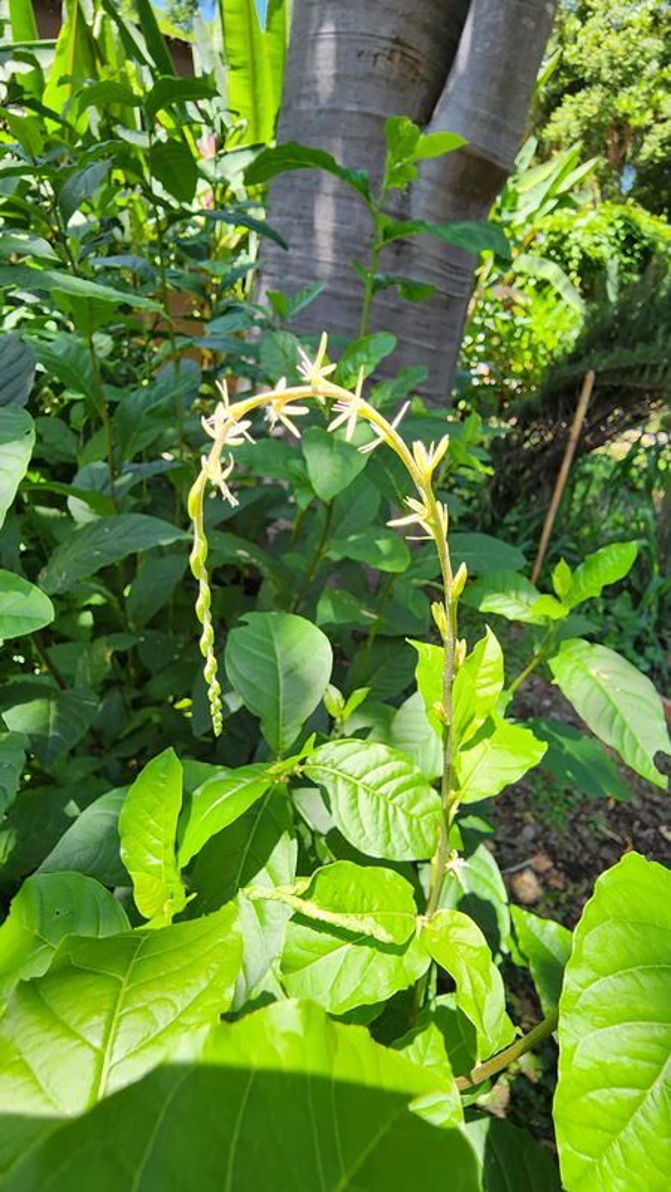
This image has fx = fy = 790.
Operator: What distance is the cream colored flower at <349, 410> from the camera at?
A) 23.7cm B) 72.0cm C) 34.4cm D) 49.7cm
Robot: C
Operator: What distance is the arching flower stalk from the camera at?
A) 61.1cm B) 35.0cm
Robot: B
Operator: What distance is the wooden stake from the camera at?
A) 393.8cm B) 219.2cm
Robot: B
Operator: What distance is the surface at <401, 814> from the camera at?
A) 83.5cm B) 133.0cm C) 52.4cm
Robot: C
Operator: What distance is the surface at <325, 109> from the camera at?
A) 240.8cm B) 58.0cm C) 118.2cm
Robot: C
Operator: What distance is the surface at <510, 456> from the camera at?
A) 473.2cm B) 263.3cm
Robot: B
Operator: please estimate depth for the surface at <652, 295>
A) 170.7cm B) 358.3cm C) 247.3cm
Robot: C
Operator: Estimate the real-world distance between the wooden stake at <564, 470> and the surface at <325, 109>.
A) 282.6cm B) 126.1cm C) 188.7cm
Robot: B
